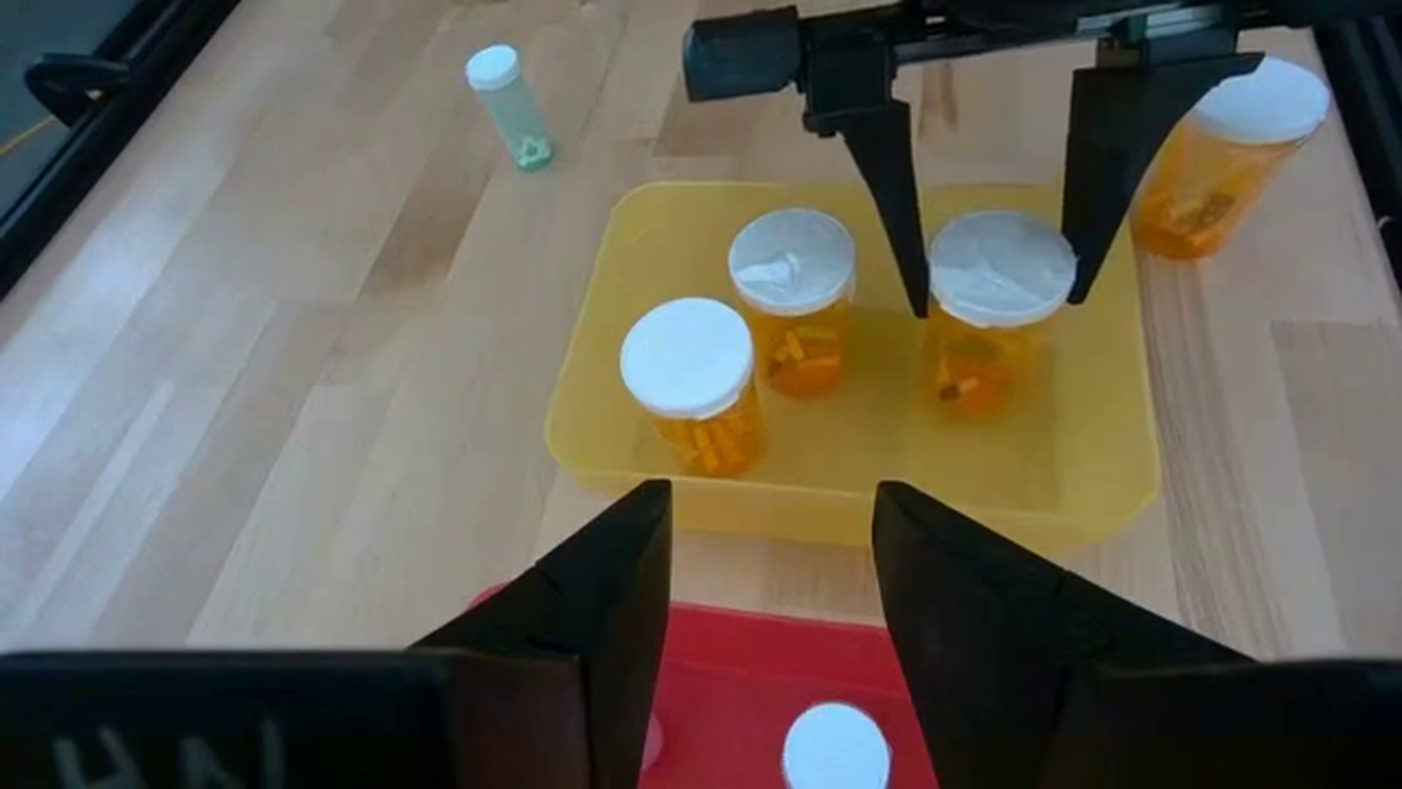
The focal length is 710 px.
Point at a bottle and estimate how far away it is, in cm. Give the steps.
Location: (493, 66)
Edges: (485, 48), (532, 169)
Size in the image = √((532 − 485)² + (169 − 48)²) = 130 px
Actual size ≈ 6.5 cm
Depth = focal length × actual size ÷ size in the image = 710 × 6.5 ÷ 130 = 35.5 cm
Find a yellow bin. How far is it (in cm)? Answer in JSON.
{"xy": [1048, 472], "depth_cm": 26.8}
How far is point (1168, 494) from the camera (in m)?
0.259
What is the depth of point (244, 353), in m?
0.371
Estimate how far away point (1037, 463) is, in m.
0.271
